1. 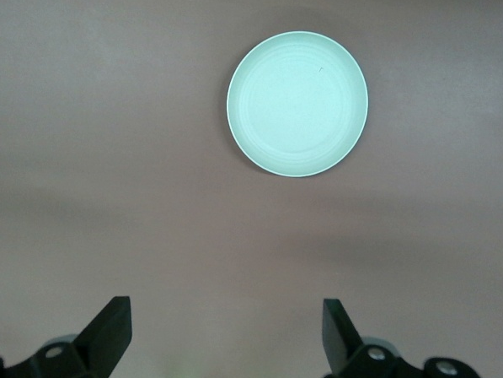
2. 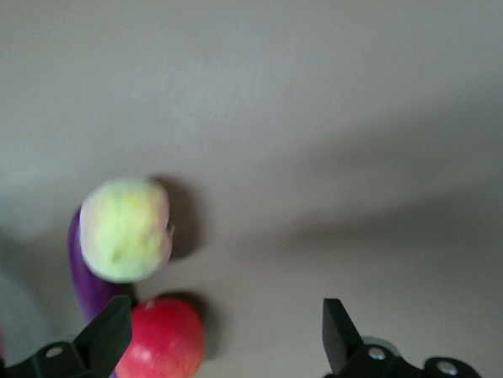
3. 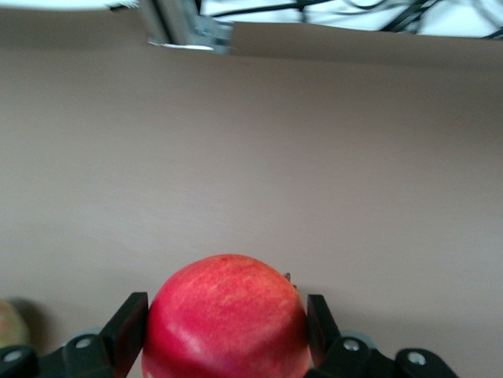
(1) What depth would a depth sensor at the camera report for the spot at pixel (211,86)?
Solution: Around 0.340 m.
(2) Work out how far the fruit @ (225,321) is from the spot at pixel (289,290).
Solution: Around 0.035 m.
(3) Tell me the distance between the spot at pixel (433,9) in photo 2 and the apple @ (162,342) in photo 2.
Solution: Around 0.317 m.
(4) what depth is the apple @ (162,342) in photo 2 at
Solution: Around 0.256 m.
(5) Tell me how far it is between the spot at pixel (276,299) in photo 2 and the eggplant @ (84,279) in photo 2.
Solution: Around 0.170 m.
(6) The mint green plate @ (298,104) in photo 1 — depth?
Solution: Around 0.533 m.
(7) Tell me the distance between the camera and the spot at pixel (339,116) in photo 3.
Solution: Around 0.324 m.
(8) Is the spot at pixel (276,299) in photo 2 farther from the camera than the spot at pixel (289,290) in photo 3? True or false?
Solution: True.
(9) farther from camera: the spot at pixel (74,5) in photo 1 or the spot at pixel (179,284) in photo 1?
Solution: The spot at pixel (179,284) in photo 1.
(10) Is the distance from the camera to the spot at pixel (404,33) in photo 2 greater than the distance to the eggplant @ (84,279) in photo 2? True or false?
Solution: False.
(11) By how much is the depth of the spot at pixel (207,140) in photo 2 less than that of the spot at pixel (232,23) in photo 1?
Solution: 0.232 m.
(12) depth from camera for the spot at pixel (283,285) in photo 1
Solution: Around 0.609 m.
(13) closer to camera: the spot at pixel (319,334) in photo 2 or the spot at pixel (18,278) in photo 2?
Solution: The spot at pixel (319,334) in photo 2.
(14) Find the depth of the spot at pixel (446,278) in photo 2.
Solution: Around 0.262 m.
